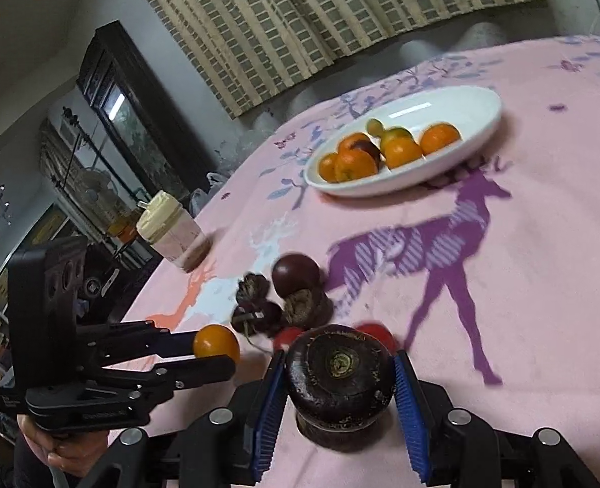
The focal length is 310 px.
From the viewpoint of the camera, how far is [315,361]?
4.38 inches

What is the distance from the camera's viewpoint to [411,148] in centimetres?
26.6

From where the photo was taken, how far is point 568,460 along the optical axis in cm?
3.7

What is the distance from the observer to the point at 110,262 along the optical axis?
3.79 metres

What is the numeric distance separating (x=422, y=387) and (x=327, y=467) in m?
0.09

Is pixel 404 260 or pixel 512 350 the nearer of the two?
pixel 512 350

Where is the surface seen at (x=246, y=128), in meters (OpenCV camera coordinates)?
(-0.294, -0.607, 1.544)

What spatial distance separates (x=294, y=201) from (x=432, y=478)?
386 mm

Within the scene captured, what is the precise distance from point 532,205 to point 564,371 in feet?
0.42

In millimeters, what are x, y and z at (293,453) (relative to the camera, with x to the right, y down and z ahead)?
(-7, 120, 150)

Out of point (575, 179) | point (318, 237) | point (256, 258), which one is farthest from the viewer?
point (256, 258)

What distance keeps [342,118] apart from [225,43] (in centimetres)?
91.6

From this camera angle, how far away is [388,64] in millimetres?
1006

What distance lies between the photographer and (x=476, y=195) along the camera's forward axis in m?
0.22

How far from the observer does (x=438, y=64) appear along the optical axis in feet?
1.75

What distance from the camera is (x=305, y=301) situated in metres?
0.22

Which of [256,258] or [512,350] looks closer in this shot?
[512,350]

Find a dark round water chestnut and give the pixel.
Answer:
(339, 372)

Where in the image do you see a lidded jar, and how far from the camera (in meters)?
(171, 234), 0.444 meters
